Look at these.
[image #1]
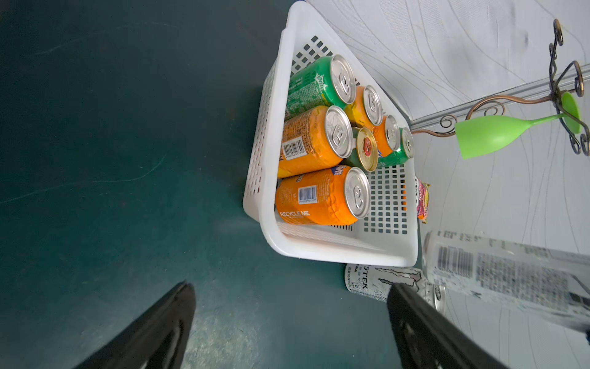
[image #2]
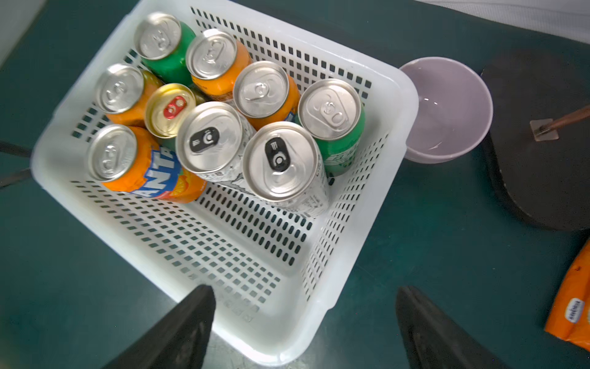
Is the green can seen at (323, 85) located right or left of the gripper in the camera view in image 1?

right

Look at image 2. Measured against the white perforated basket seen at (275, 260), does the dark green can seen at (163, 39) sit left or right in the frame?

left

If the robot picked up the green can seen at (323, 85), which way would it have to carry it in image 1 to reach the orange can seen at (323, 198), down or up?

down

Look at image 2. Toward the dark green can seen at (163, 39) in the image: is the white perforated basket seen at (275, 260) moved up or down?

up

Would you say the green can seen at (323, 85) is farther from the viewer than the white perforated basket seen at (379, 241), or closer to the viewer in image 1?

closer

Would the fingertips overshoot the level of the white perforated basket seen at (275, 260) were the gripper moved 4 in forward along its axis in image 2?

Nope

